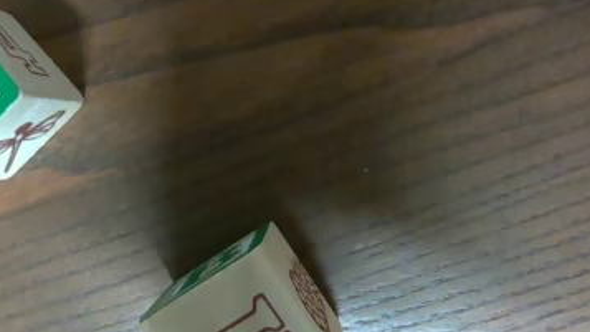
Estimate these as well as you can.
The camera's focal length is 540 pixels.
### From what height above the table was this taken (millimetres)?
128

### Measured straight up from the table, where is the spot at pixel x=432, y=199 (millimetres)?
0

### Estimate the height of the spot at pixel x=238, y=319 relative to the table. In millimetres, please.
26

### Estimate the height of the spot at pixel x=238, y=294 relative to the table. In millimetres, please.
25

